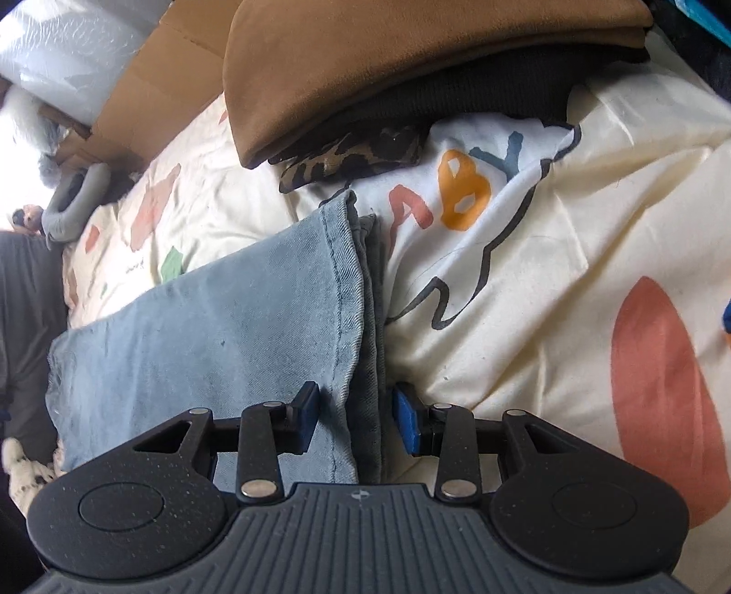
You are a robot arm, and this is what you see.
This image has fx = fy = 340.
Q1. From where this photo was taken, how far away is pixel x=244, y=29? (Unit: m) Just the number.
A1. 0.178

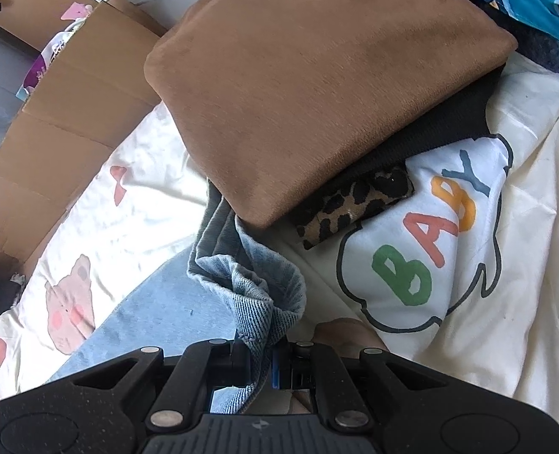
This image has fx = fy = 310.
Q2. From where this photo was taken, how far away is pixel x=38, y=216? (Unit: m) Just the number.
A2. 0.555

